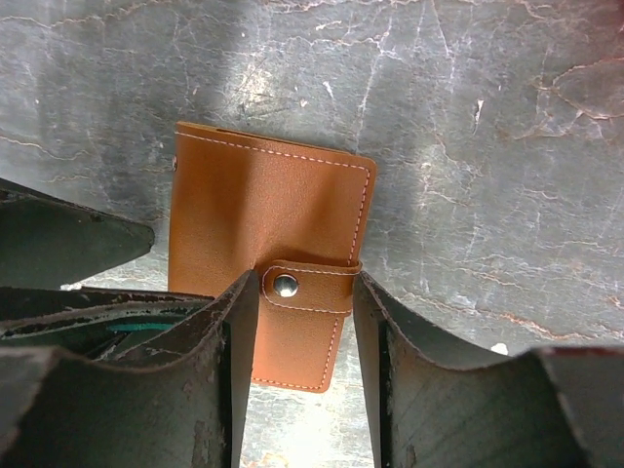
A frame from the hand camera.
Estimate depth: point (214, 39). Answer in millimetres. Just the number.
146
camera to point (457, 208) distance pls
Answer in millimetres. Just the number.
153
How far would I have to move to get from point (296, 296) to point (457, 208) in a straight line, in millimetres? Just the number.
74
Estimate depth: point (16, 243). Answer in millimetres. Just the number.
133
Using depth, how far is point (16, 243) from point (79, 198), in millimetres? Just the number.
46
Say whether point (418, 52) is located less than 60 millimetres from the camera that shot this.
No.
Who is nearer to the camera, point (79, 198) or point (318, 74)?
point (318, 74)
